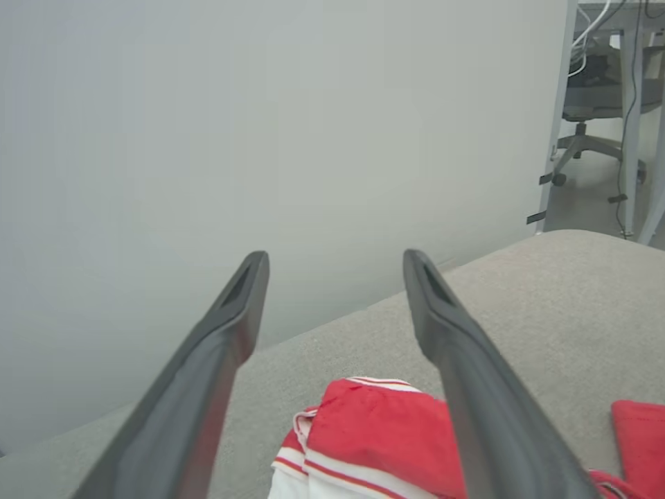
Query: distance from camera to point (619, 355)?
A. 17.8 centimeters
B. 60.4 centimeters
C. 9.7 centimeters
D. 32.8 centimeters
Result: D
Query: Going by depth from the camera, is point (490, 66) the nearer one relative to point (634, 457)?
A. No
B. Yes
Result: A
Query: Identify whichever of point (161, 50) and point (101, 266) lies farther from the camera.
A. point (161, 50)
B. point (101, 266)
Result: B
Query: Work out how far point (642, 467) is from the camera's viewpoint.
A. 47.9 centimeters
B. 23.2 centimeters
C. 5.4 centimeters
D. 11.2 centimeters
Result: B
